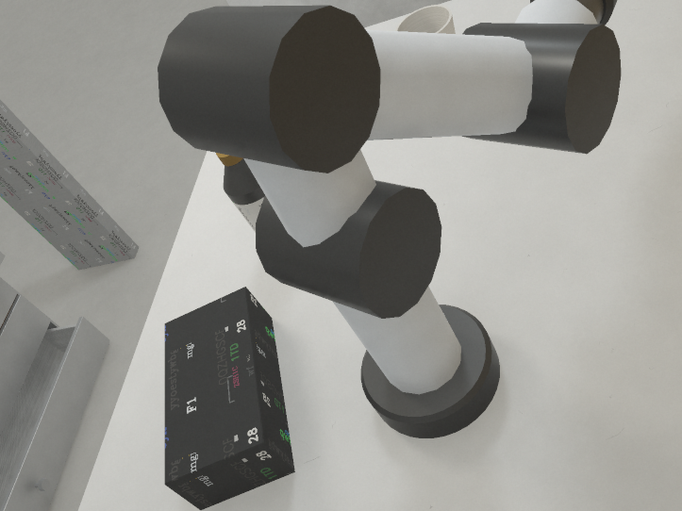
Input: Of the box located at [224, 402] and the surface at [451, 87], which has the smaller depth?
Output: the surface at [451, 87]
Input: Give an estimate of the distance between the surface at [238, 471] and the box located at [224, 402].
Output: 6.2 cm
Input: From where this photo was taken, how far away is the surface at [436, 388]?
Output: 58.7 cm
